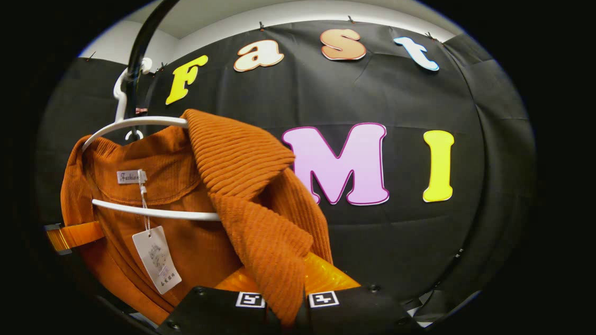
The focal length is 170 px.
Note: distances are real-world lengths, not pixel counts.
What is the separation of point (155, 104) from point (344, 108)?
1.02 meters

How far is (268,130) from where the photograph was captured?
579 millimetres

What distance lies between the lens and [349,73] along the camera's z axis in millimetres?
535

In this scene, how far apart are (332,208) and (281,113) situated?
1.349 ft

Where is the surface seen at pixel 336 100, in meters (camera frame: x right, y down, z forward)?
(0.138, -0.264, 0.541)

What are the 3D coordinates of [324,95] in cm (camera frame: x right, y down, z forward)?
(9.7, -29.0, 54.8)

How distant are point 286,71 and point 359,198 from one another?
1.955 ft

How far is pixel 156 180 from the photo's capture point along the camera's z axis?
11.3cm

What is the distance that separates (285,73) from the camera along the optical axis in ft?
1.88

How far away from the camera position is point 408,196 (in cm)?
49.1

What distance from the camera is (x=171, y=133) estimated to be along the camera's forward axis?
11.4 cm

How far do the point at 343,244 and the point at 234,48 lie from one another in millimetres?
1106

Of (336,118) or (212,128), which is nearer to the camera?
(212,128)

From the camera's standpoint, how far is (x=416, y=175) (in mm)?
484

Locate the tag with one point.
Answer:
(156, 260)

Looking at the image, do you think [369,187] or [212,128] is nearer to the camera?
[212,128]

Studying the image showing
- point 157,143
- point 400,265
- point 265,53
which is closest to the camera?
point 157,143

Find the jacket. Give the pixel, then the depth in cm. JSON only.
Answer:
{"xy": [241, 189], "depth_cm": 8.5}

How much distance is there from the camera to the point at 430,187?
0.47 m
